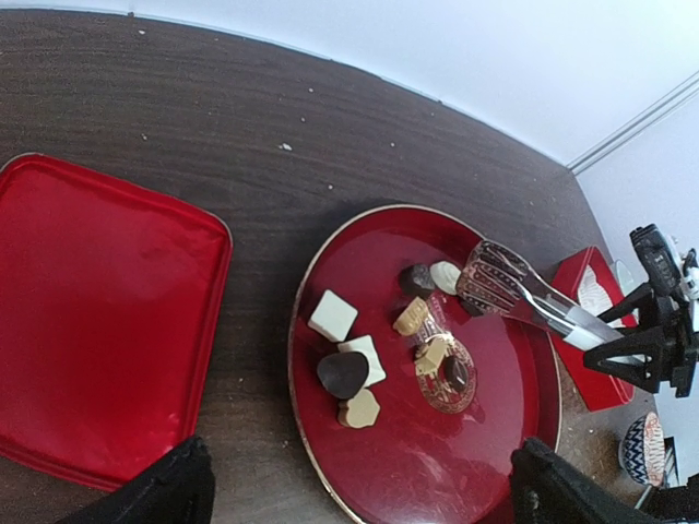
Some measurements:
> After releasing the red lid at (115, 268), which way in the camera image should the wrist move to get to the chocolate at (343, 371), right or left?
right
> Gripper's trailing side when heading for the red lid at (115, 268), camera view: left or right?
right
